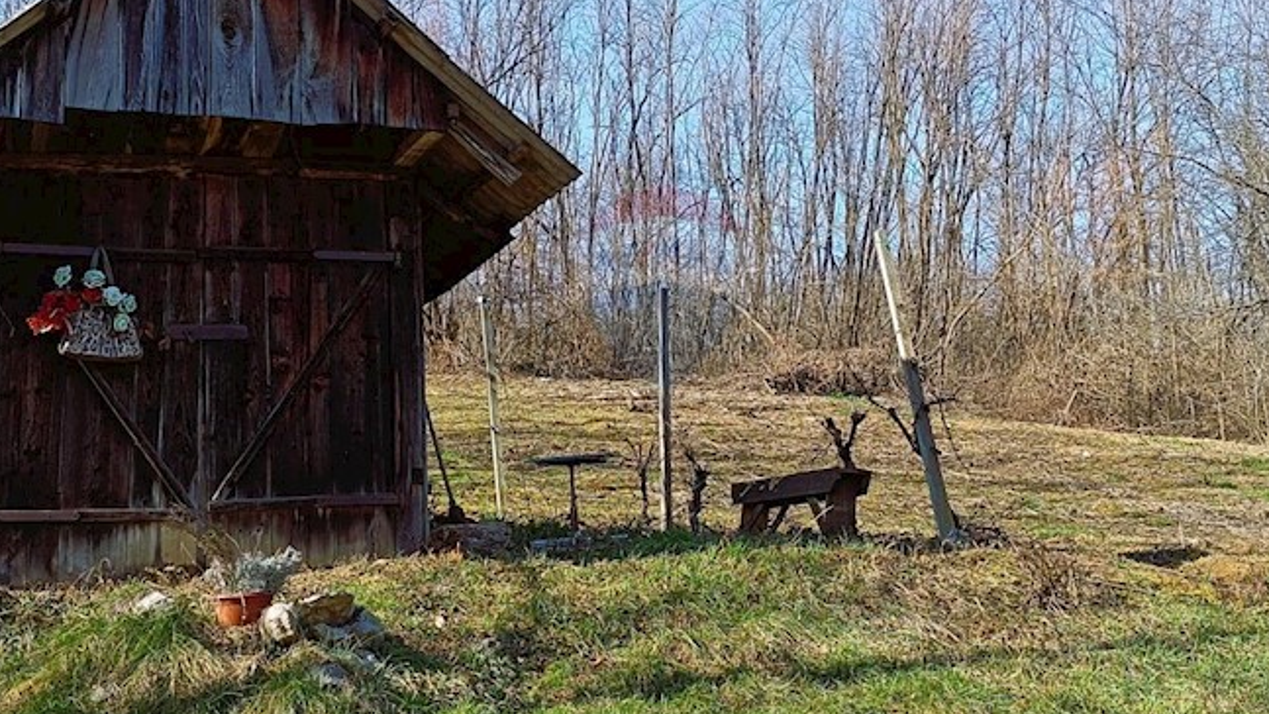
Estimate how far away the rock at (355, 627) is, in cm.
678.5
